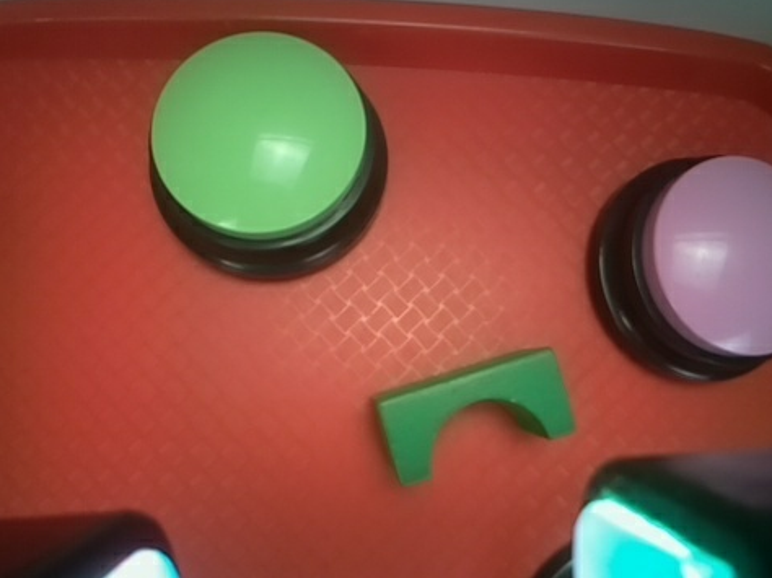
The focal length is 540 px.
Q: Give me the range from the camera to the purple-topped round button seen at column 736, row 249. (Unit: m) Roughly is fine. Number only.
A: 0.18
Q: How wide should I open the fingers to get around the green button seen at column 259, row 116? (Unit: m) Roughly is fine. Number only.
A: 0.07
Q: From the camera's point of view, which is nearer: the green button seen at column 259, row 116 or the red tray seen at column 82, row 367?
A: green button
